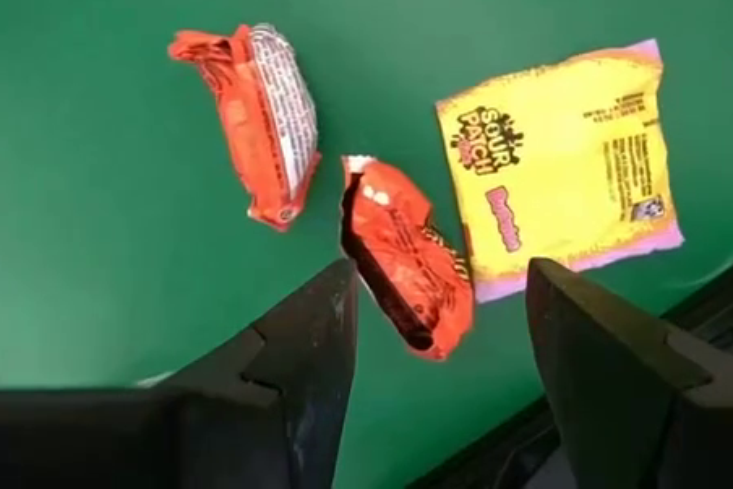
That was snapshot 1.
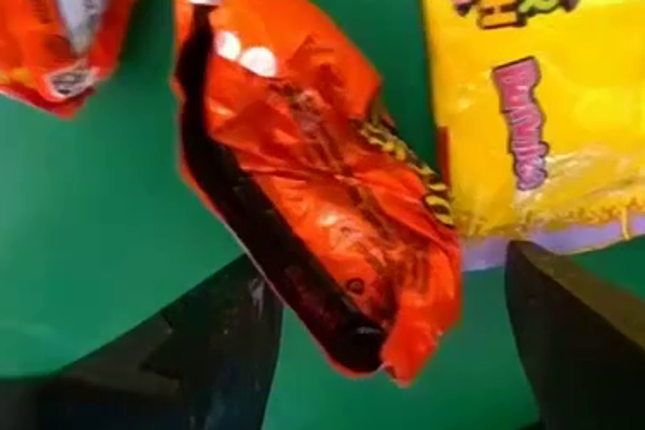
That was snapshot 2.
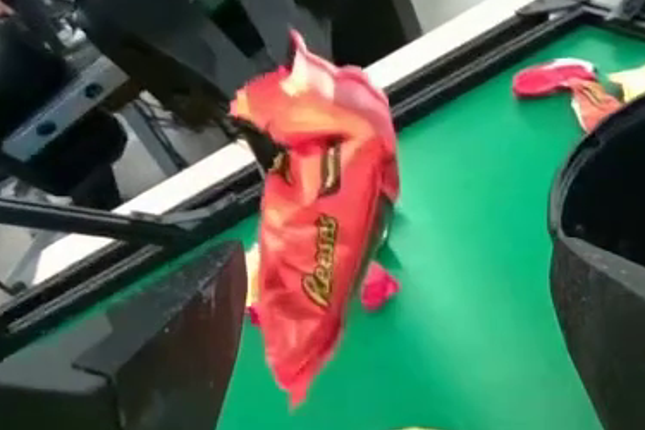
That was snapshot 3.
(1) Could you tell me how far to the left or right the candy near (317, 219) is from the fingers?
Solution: Left: 1.7 centimetres.
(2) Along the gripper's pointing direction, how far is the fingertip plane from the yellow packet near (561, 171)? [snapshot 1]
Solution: 7.9 centimetres.
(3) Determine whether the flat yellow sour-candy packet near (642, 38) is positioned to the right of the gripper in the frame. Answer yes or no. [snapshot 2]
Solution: Yes.
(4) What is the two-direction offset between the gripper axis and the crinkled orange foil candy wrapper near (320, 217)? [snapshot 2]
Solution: Left: 1.4 centimetres / up: 1.9 centimetres.
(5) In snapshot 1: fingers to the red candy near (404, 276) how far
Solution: 6.6 centimetres.
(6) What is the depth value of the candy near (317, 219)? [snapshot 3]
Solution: 12.2 centimetres.
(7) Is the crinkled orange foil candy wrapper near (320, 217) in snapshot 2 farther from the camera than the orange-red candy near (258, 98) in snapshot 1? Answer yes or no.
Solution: No.
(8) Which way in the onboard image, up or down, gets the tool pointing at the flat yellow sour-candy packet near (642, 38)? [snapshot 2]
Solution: Up.
